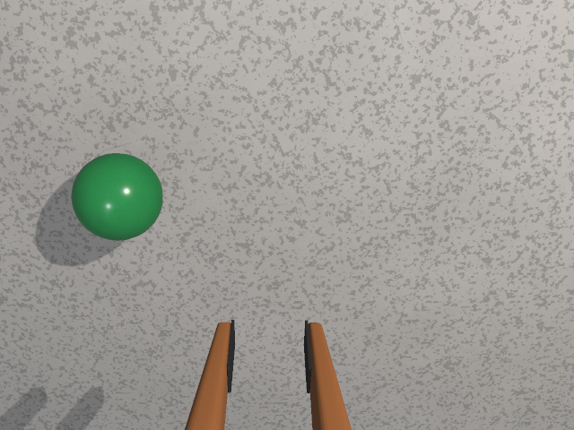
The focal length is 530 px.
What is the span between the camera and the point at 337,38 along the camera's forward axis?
226mm

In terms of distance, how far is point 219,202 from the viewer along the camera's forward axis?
0.879ft

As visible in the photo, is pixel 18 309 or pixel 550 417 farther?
pixel 550 417

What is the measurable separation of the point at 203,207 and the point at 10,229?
10.2cm

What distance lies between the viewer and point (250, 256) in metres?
0.286

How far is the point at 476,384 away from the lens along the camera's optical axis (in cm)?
33.9

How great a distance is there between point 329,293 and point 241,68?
0.134 m

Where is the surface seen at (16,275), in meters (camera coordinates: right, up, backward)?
(-0.148, -0.033, -0.292)

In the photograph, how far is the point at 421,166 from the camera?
0.844 ft

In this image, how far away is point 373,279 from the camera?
29.4 cm

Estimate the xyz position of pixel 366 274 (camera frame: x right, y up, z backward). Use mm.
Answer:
(43, -33, -292)

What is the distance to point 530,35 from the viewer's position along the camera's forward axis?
0.738 ft

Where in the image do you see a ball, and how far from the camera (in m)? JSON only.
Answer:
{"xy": [117, 196], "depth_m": 0.224}

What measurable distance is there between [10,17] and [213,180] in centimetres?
11.0

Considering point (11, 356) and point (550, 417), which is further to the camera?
point (550, 417)

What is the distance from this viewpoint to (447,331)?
1.031ft

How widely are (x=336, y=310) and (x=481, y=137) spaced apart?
0.124m

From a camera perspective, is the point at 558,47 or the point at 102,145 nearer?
the point at 558,47
